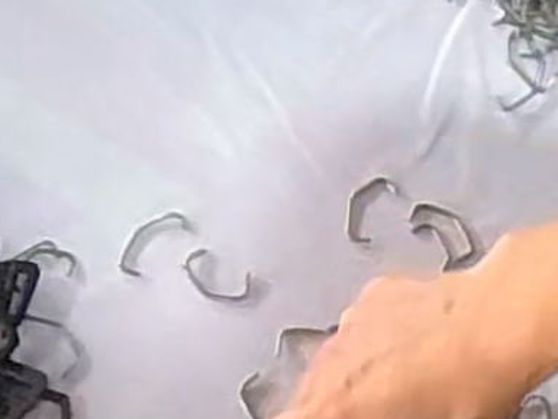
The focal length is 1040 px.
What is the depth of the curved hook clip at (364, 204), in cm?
49.3
